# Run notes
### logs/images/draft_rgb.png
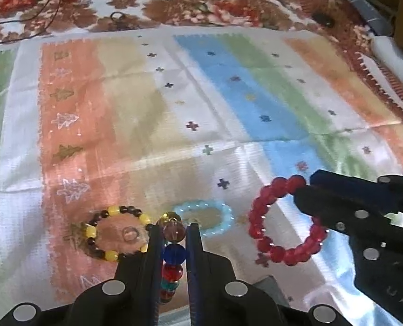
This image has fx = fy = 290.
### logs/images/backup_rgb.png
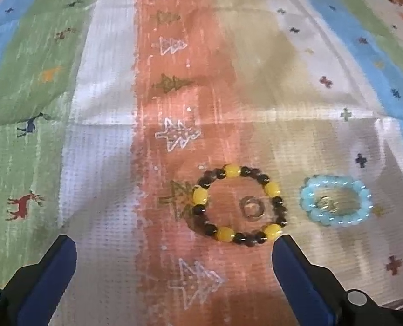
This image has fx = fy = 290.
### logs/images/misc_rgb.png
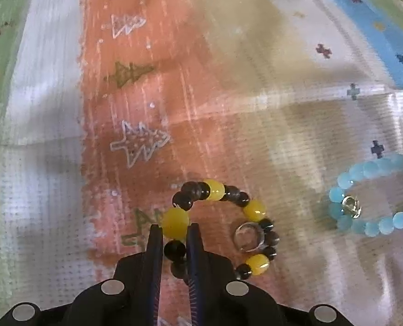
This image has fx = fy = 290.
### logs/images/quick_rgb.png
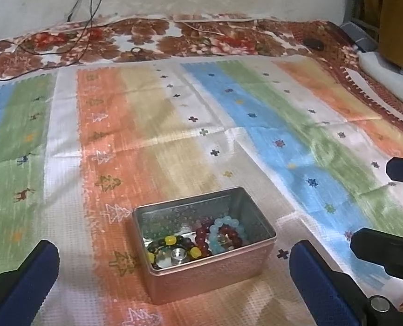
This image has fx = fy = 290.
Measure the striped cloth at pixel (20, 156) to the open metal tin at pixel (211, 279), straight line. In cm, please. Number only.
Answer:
39.4
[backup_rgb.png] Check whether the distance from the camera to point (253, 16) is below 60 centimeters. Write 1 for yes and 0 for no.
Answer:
1
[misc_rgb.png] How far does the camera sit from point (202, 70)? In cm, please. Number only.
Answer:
22.9
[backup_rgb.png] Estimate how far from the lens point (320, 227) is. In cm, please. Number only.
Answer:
23.5
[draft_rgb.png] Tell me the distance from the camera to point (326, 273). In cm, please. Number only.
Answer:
30.1
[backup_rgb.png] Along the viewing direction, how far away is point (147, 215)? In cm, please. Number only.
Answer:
22.0
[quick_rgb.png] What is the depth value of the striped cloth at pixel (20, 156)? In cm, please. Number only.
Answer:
44.1
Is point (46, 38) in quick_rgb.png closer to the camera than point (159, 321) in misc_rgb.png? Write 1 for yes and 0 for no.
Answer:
0
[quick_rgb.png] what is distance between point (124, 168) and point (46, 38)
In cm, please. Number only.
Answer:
79.4
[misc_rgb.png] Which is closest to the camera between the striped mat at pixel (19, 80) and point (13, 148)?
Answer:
point (13, 148)
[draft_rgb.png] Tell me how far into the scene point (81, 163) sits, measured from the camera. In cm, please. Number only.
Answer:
36.1
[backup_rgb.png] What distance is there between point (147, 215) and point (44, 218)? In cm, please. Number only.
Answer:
8.6
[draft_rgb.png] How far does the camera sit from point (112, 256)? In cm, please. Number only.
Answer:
28.8
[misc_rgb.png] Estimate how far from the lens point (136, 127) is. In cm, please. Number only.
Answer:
20.1
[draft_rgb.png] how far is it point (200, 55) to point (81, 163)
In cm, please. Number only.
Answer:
38.1
